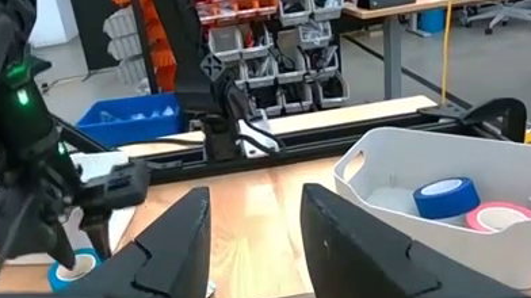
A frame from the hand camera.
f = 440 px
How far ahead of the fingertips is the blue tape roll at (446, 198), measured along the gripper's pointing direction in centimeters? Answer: Something like 30.2 cm.
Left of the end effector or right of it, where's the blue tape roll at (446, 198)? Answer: Should be right.
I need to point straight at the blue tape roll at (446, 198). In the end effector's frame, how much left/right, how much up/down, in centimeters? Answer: Move 23.3 cm to the right and 17.3 cm down.
